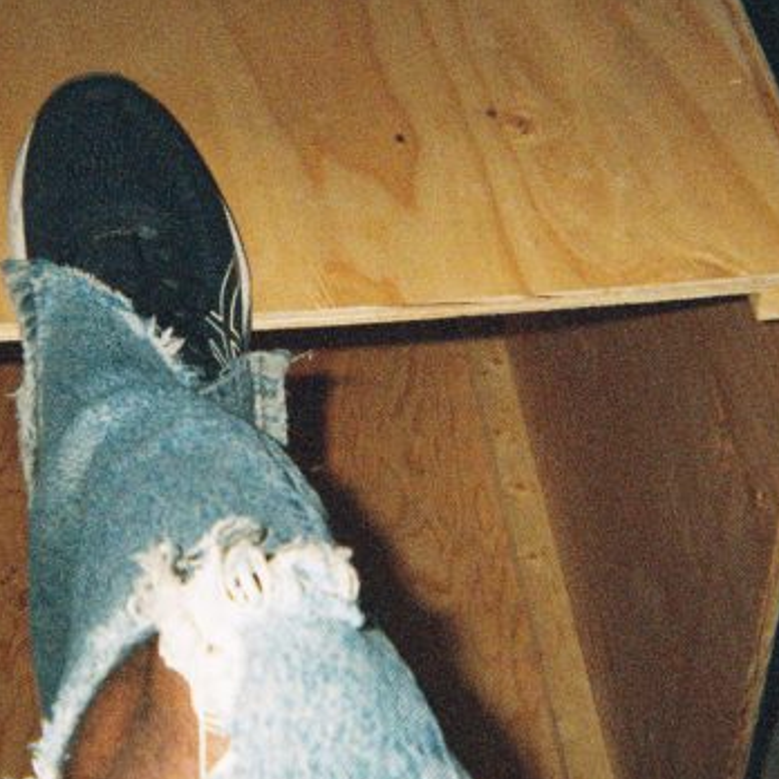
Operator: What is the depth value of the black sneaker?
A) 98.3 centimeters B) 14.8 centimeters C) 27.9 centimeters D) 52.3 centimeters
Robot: A
